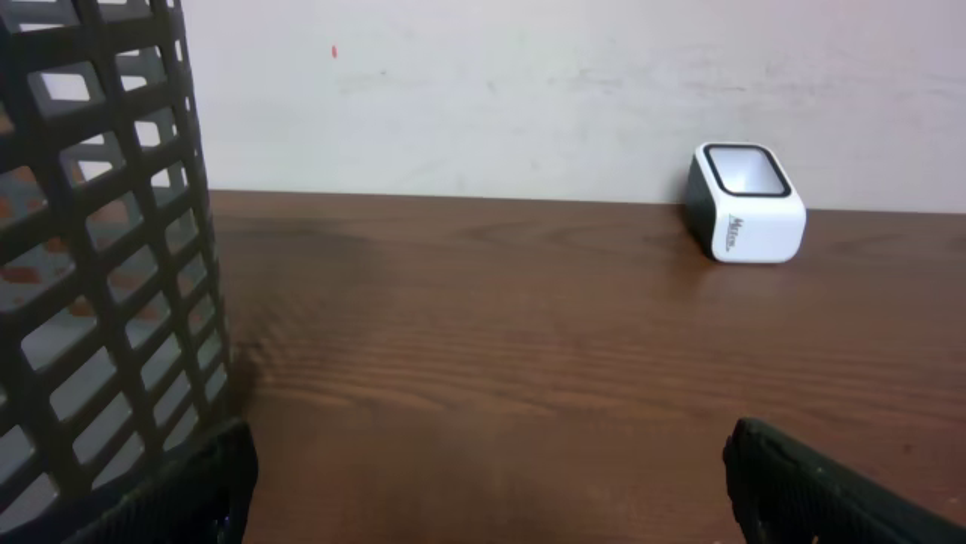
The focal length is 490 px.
Input: Along the approach direction, how far must the gripper still advance to reach the grey basket at x=112, y=307? Use a full sentence.
Output: Ignoring sideways offset, the grey basket at x=112, y=307 is ahead of the fingertips along the gripper's axis by 8.5 centimeters.
Input: The grey basket at x=112, y=307: left or right of the hand? Use a full sentence.
Output: The grey basket at x=112, y=307 lies to the gripper's left.
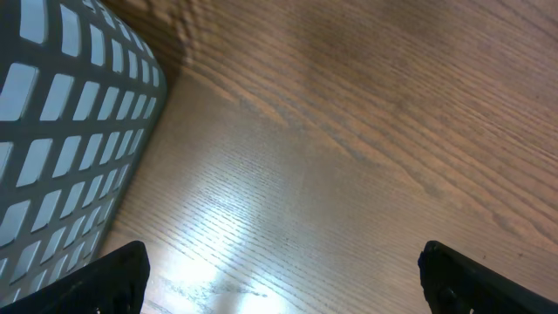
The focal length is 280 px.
Input: Along the approach direction, how far must the gripper still advance to reach the grey basket at x=84, y=85? Use a full sentence.
Output: Ignoring sideways offset, the grey basket at x=84, y=85 is ahead of the fingertips along the gripper's axis by 8.4 centimeters.
Input: The grey basket at x=84, y=85: left or right of the hand? Use a full sentence.
Output: The grey basket at x=84, y=85 lies to the gripper's left.
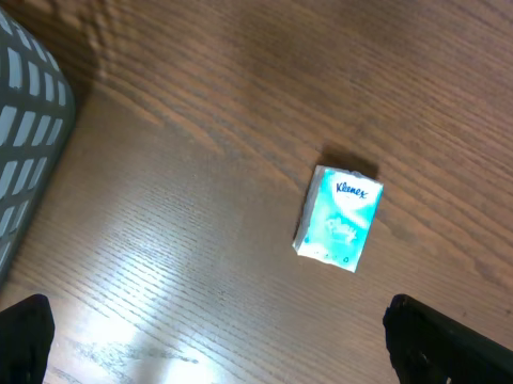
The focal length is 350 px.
Input: Along the approach direction, how far must the gripper still advance to reach the teal Kleenex tissue pack at x=344, y=193? Use a full sentence.
Output: Ignoring sideways offset, the teal Kleenex tissue pack at x=344, y=193 is ahead of the fingertips along the gripper's axis by 17.4 centimeters.
Input: The teal Kleenex tissue pack at x=344, y=193: left or right of the hand? Use a full sentence.
Output: The teal Kleenex tissue pack at x=344, y=193 lies to the gripper's right.
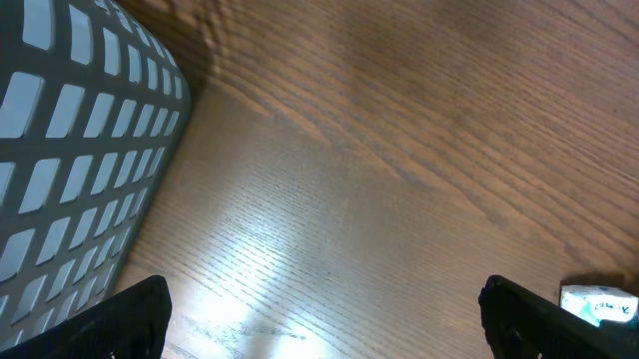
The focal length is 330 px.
Input: Along the approach direction, how far must the gripper still advance to reach the grey basket at x=96, y=96? Use a full sentence.
Output: Ignoring sideways offset, the grey basket at x=96, y=96 is ahead of the fingertips along the gripper's axis by 8.4 centimeters.
Input: The grey basket at x=96, y=96: left or right of the hand? Use a full sentence.
Output: The grey basket at x=96, y=96 lies to the gripper's left.
